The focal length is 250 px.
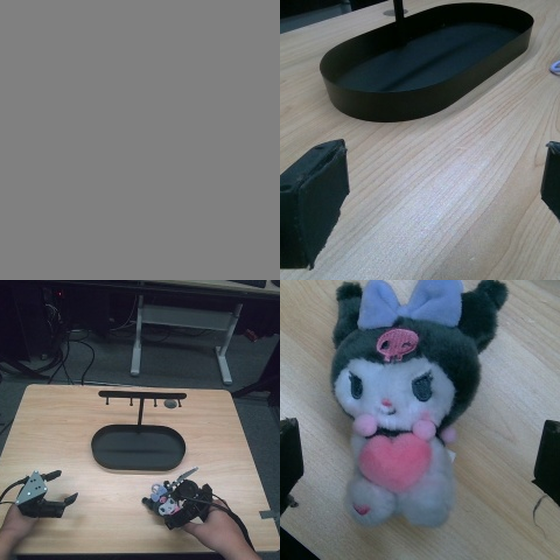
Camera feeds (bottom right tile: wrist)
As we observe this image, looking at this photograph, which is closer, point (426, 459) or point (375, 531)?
point (426, 459)

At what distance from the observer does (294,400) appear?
14.8cm

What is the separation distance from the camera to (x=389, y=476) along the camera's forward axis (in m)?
0.105

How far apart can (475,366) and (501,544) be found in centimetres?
11.4

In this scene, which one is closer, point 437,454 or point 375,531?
point 437,454

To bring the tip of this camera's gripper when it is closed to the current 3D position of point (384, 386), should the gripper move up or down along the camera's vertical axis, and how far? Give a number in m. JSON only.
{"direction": "up", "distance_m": 0.021}

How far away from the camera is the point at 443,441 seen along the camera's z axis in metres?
0.128

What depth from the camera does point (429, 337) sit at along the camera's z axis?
4.26 inches

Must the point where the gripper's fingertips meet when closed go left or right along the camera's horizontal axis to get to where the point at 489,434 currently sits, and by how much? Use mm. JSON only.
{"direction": "right", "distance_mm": 45}

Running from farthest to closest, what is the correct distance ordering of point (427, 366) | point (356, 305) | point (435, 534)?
point (435, 534), point (356, 305), point (427, 366)

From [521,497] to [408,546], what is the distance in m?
0.076

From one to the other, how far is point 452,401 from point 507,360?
7.2 centimetres

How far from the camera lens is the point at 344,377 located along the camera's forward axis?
114 mm

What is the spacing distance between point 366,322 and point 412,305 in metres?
0.022

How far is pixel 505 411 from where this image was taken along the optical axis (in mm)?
164

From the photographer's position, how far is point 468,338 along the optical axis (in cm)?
12.0

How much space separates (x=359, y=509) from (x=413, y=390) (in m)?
0.057

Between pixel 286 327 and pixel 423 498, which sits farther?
pixel 286 327

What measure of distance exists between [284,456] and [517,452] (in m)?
0.136

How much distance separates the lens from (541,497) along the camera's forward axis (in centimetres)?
16.6

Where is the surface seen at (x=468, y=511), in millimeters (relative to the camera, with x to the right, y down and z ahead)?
(30, 57, 161)

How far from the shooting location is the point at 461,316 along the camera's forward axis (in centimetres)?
12.3

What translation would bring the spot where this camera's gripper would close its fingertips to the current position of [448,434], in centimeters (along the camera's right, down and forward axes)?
(1.6, 0.1, 1.5)

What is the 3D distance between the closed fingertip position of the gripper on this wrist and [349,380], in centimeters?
3.9

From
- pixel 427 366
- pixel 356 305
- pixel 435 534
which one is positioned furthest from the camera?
pixel 435 534

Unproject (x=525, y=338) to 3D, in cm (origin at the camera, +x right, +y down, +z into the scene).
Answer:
(6.6, -5.1, 16.6)

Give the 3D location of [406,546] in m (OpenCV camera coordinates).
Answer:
(-0.009, 0.078, 0.156)
